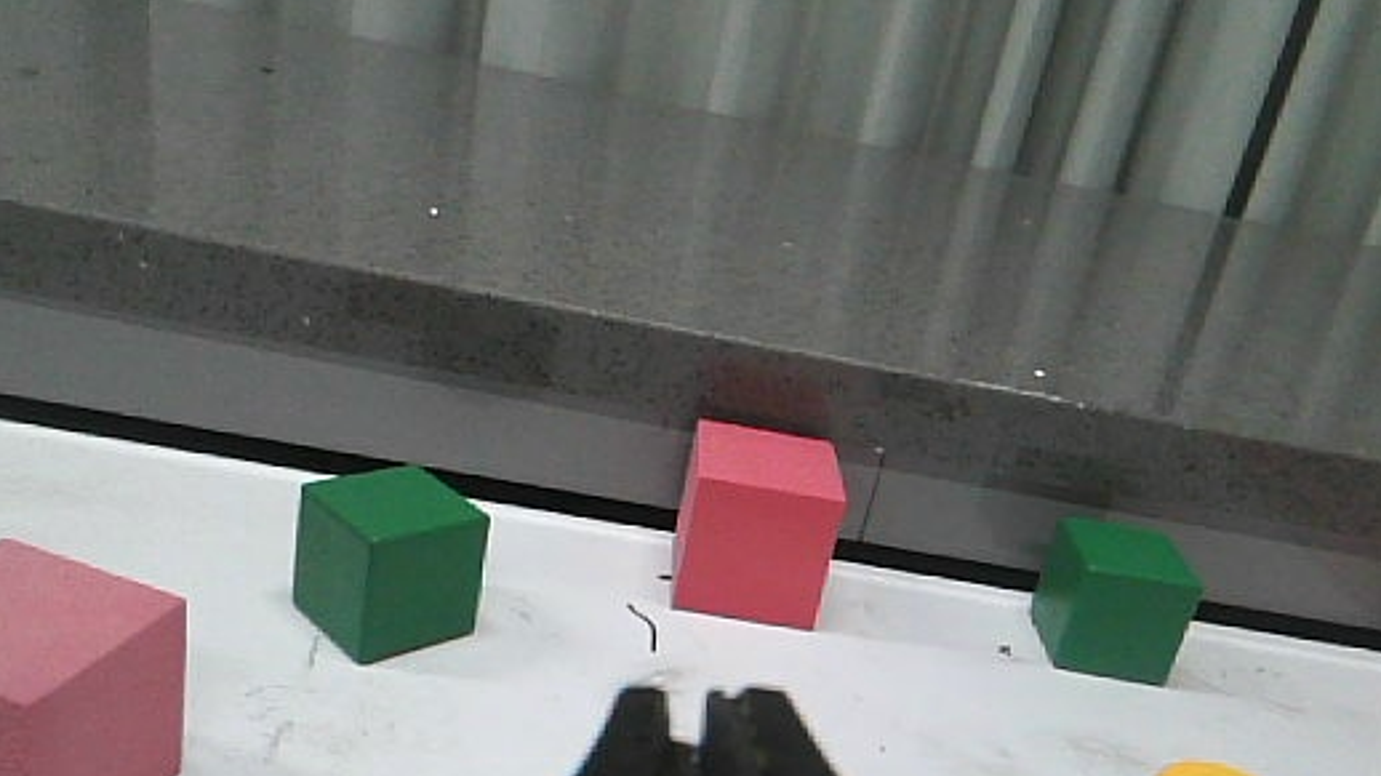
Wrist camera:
Question: After rotating this photo by 360 degrees, is the pink cube near [25, 676] to the left or right of the green cube near [390, 542]?
Answer: left

Question: Suppose a calibration error shifted a marker from the pink cube near [25, 676] to the green cube near [390, 542]. In which direction is the shift, right or left?
Answer: right

